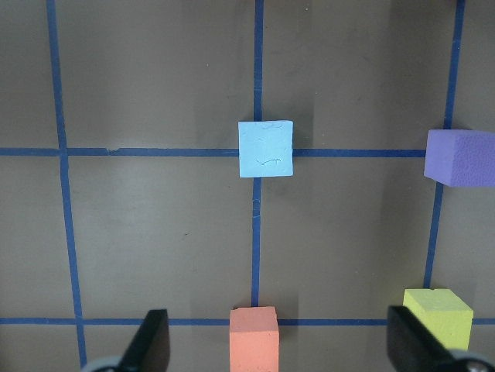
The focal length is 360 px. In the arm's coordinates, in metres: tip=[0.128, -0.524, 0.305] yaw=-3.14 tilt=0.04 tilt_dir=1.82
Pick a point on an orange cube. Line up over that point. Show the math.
Orange cube: pixel (254, 338)
Spot straight below the gripper: (256, 194)
Gap right in the image ≈ -0.007 m
Gap up in the image ≈ -0.169 m
Image right, in the arm's axes = (cos(yaw), sin(yaw)) = (cos(-3.14), sin(-3.14)) = (-1.000, -0.002)
Image up, in the arm's axes = (-sin(yaw), cos(yaw)) = (0.002, -1.000)
Move = gap right × image right + gap up × image up = -0.007 × (-1.000, -0.002) + (-0.169) × (0.002, -1.000) = (0.007, 0.169) m
New position = tip + move = (0.128, -0.524) + (0.007, 0.169) = (0.135, -0.355) m
Distance to move = √(0.007² + 0.169²) = 0.169 m
Lined up before moving (within 0.02 m)? 0.169 ≥ 0.02, so no
